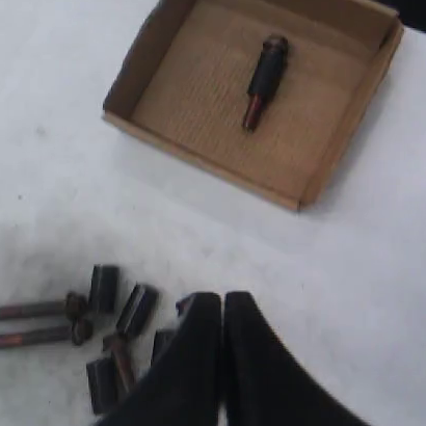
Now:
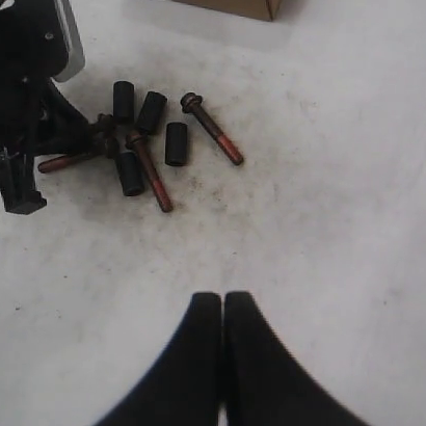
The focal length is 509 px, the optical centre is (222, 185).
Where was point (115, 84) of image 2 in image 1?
[97, 268]
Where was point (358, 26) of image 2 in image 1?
[400, 242]
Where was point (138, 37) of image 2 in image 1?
[131, 199]
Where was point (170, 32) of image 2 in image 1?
[172, 200]
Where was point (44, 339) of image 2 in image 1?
out of view
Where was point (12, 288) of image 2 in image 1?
out of view
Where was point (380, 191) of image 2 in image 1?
out of view
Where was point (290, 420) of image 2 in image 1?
on the gripper
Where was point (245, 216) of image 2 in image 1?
out of view
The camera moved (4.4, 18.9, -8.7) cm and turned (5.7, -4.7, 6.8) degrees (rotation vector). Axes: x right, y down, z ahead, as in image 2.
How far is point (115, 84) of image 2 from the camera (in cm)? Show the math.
In image 1: (97, 268)
Lens distortion: small
Without the rotation = (97, 268) rotated by (-5.7, 4.7, -6.8) degrees = (152, 331)
Shift in y = 331 - 84 = 247 px
Pixels from centre = 331 - 185 = 146 px
Depth = (focal length · move down - pixels from centre · move ahead) / shift = (509 · 18.9 - 146 · (-8.7)) / 247 = (9620.1 - (-1270.2)) / 247 = 10890.3 / 247 = 44.1 cm
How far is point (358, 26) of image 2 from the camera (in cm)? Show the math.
In image 1: (400, 242)
Lens distortion: small
Without the rotation = (400, 242) rotated by (-5.7, 4.7, -6.8) degrees = (460, 271)
Shift in y = 271 - 26 = 245 px
Pixels from centre = 271 - 185 = 86 px
Depth = (focal length · move down - pixels from centre · move ahead) / shift = (509 · 18.9 - 86 · (-8.7)) / 245 = (9620.1 - (-748.2)) / 245 = 10368.3 / 245 = 42.3 cm
